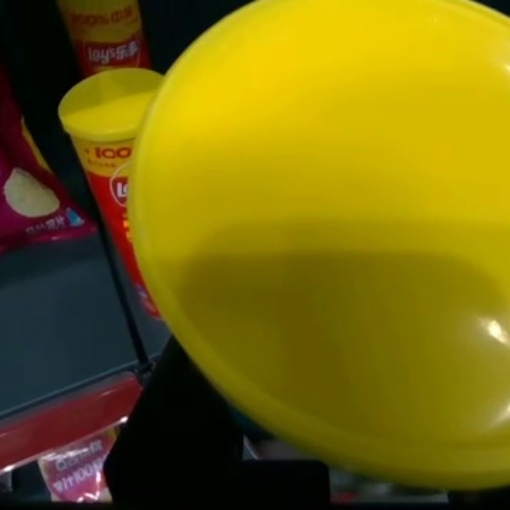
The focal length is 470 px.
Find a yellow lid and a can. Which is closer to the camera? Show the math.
Yellow lid: at (102, 108), depth ≈ 27.9 cm
Can: at (102, 21), depth ≈ 39.8 cm
Depths: 27.9 < 39.8
Closer to the camera: yellow lid
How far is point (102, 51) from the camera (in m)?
0.415
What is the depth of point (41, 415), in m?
0.368
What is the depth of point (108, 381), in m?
0.384
